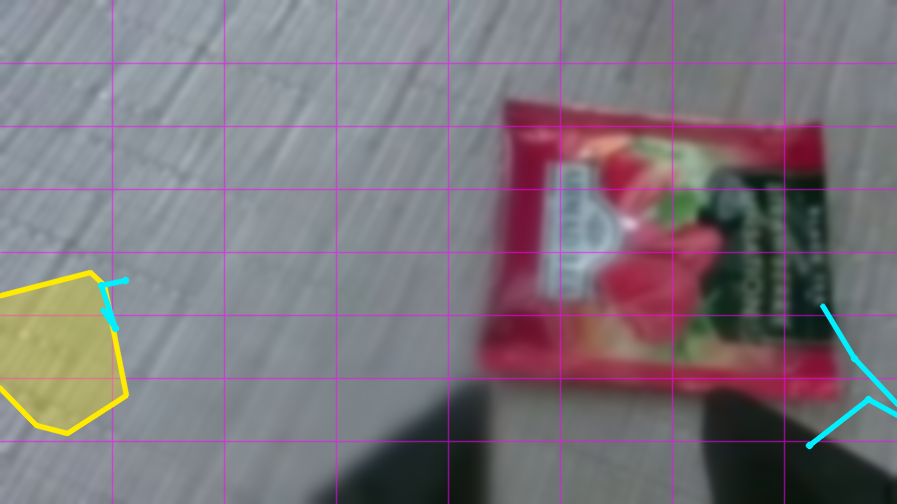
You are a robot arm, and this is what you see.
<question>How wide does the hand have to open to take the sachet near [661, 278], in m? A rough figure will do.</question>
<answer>0.08</answer>
